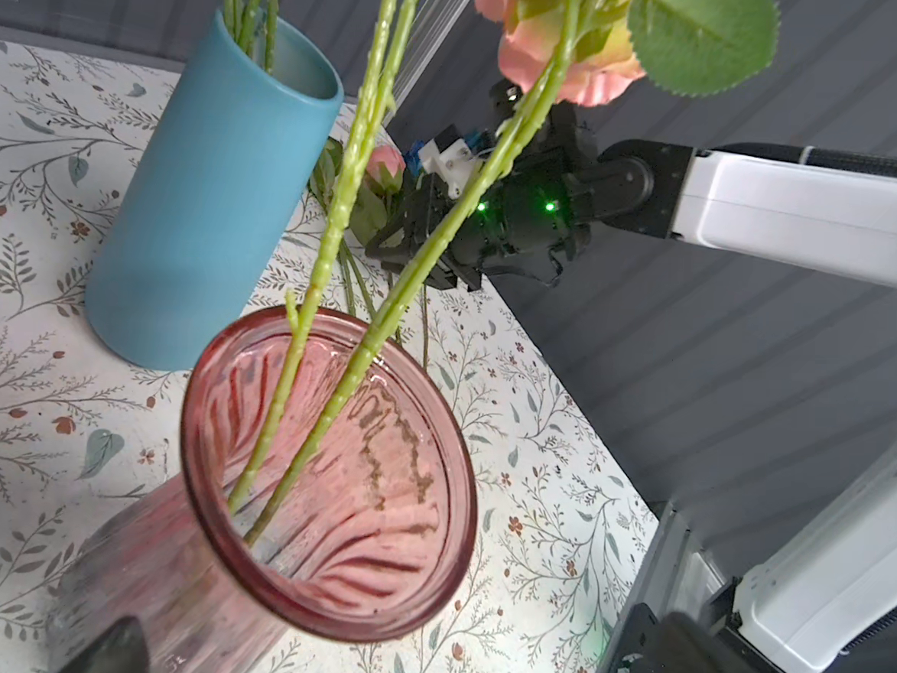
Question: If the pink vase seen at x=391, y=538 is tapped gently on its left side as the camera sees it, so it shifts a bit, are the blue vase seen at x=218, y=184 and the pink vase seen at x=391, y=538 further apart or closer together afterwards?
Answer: Further apart.

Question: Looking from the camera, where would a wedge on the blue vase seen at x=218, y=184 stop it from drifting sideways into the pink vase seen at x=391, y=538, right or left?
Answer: Right.

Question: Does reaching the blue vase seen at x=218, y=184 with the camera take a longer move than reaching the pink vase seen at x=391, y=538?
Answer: Yes.

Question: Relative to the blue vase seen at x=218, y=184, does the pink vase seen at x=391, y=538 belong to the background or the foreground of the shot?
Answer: The foreground.

